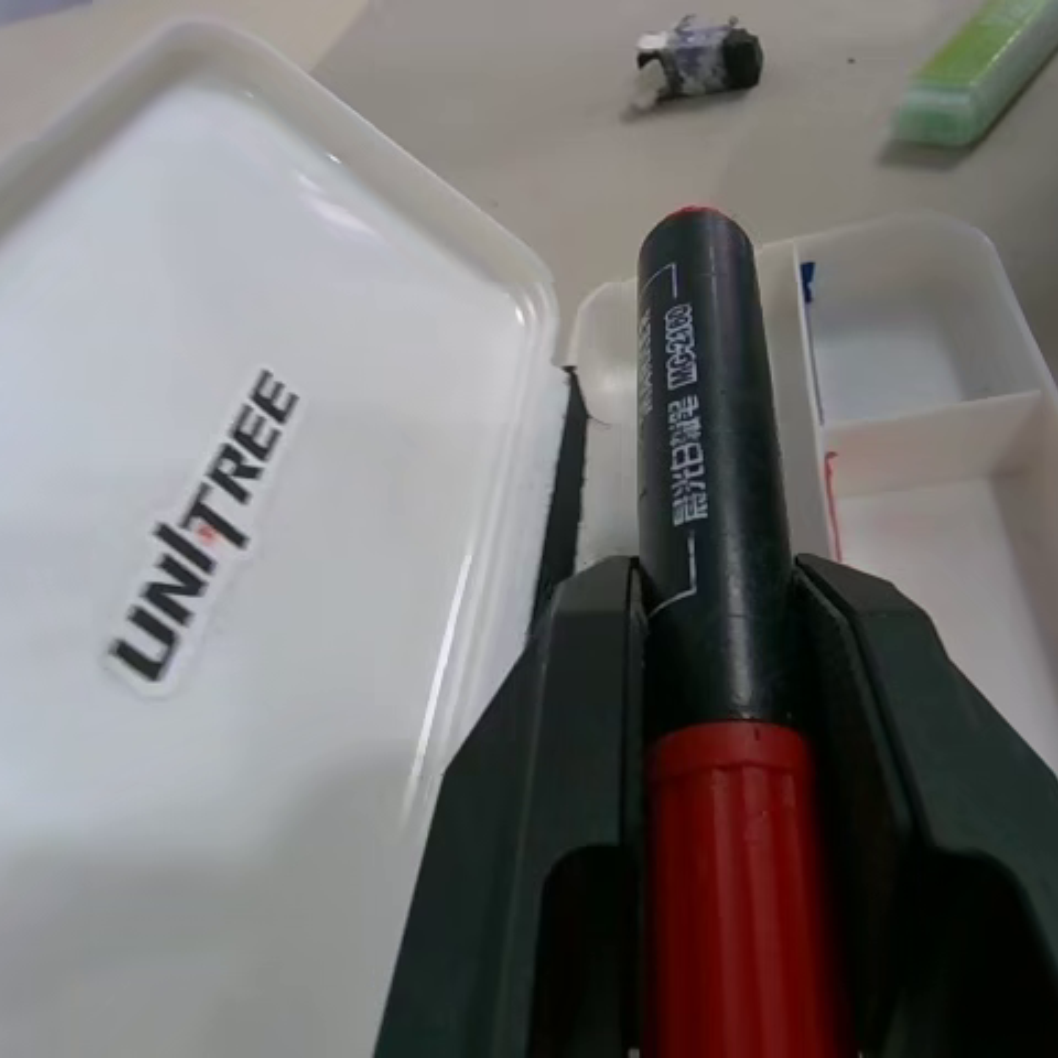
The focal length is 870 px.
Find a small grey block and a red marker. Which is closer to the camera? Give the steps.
Small grey block: at (702, 54), depth ≈ 26.1 cm
Red marker: at (715, 596), depth ≈ 8.8 cm
Comparison: 8.8 < 26.1
Closer to the camera: red marker
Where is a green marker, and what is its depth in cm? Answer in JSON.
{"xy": [988, 62], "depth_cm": 22.0}
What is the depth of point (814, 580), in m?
0.09
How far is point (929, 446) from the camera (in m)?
0.15
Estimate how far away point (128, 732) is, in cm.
10.1
